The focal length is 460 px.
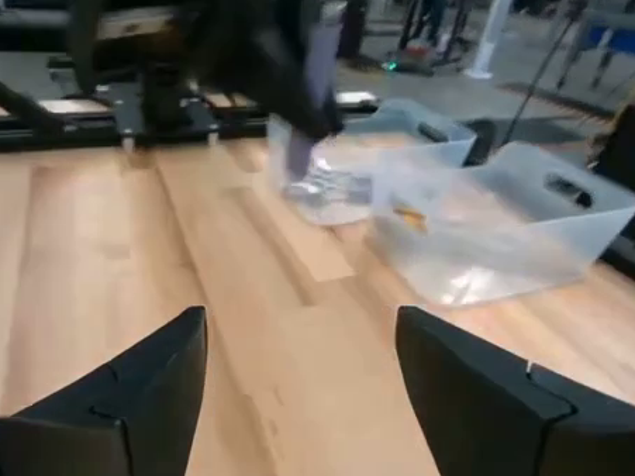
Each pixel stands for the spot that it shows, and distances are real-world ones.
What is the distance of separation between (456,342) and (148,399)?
0.056 metres

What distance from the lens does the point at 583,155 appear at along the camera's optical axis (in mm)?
2992

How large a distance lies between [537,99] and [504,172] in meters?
4.012

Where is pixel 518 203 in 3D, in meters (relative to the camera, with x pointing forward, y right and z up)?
(0.517, 0.214, 0.037)

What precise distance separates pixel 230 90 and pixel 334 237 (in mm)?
241

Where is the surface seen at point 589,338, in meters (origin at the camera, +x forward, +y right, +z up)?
(0.386, 0.214, -0.080)

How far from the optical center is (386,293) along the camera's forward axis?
392 mm

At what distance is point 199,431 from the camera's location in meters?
0.260

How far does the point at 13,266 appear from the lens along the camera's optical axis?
1.138ft

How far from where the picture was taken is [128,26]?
0.179m

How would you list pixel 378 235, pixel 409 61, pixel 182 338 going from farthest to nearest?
pixel 409 61 > pixel 378 235 > pixel 182 338

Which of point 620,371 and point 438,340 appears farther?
point 620,371

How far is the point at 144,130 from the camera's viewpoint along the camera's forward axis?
55.6 centimetres

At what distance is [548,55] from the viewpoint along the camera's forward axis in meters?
4.897

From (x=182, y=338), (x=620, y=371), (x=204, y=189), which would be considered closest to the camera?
(x=182, y=338)

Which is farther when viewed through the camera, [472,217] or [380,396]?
[472,217]

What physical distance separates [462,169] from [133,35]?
15.11 inches

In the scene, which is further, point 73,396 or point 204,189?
point 204,189

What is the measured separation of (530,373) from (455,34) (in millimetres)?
4992

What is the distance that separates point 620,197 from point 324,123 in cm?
32.8

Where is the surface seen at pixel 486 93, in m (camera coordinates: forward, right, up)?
(3.988, 1.390, 1.201)

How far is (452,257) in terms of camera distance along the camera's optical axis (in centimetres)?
37.8

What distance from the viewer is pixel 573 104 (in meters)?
3.967
